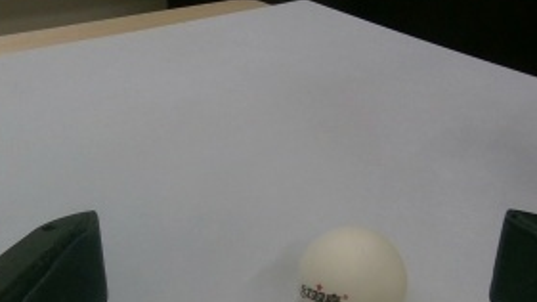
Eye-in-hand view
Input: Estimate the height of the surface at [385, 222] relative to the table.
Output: It's 0.0 cm up.
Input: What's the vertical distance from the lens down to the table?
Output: It's 14.0 cm up.
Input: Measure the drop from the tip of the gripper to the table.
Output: The tips are 6.2 cm up.
